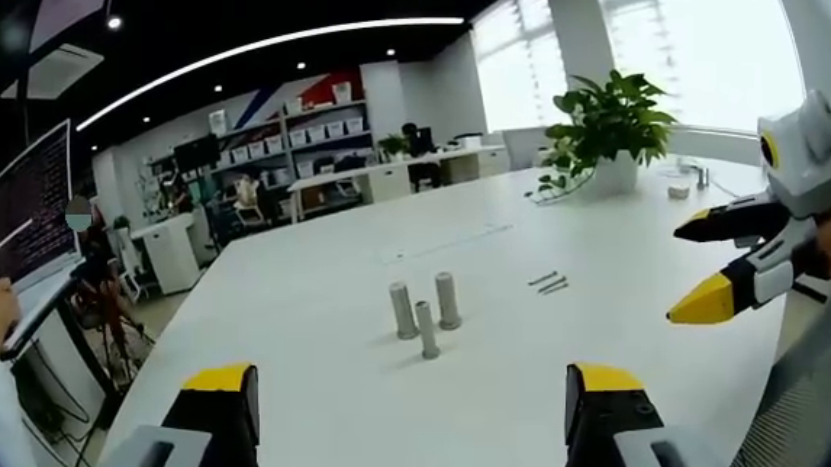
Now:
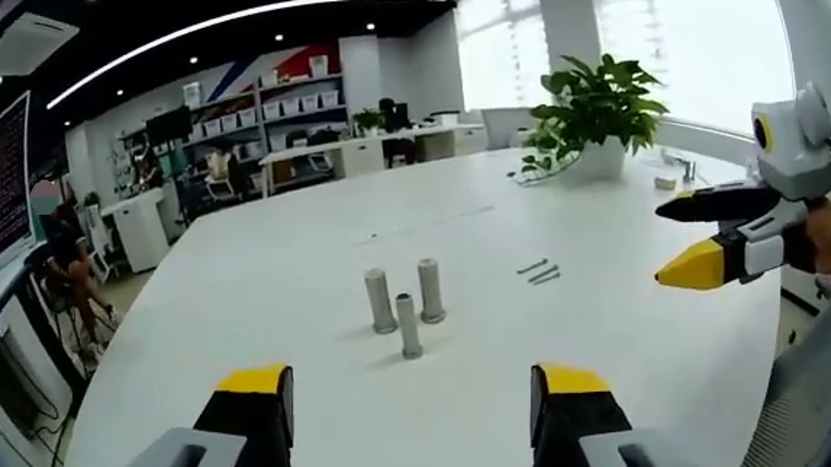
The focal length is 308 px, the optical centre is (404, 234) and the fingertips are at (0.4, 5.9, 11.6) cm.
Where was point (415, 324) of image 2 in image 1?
[432, 328]
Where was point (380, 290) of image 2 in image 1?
[403, 301]
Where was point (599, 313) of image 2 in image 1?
[604, 318]
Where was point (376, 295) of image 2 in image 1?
[399, 305]
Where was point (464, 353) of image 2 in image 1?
[477, 354]
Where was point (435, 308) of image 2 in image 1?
[452, 315]
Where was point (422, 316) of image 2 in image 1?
[441, 324]
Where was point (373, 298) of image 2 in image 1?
[397, 308]
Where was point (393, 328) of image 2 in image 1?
[415, 334]
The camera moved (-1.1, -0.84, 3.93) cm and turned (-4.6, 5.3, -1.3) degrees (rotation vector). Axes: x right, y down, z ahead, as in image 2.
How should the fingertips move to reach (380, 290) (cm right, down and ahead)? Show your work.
In image 1: (403, 301)
Lens distortion: small
Corrected for the turn = (403, 301) rotated by (4.6, -5.3, 1.3) degrees = (373, 275)
Disparity in y = 275 − 290 = -15 px
Pixels from centre = 275 − 234 = 41 px
Depth = (focal length × move down − pixels from centre × move ahead) ÷ disparity = (308 × (-0.84) − 41 × 3.93) ÷ (-15) = (-258.72 − 161.13) ÷ (-15) = -419.85 ÷ (-15) = 28.0 cm
Right of the camera = (x − centre x) × depth ÷ focal length = (380 − 404) × 28.0 ÷ 308 = -2.2 cm
Down from the camera = (y − centre y) × depth ÷ focal length = (290 − 234) × 28.0 ÷ 308 = 5.1 cm
Offset = (right, down, depth) − fingertips = (-2.2, 5.1, 28.0) − (0.4, 5.9, 11.6) = (-2.6, -0.8, 16.4) cm
If I closed now, would that point be between the fingertips? no
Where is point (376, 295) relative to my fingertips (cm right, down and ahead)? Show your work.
In image 1: (399, 305)
Lens distortion: too large to triangulate
Estimated depth ≈ 28.3 cm
Right of the camera = (x − centre x) × depth ÷ focal length = (376 − 404) × 28.3 ÷ 308 = -2.6 cm
Down from the camera = (y − centre y) × depth ÷ focal length = (295 − 234) × 28.3 ÷ 308 = 5.6 cm
Offset = (right, down, depth) − fingertips = (-2.6, 5.6, 28.3) − (0.4, 5.9, 11.6) = (-3.0, -0.3, 16.7) cm
If I closed now, would that point be between the fingertips? no
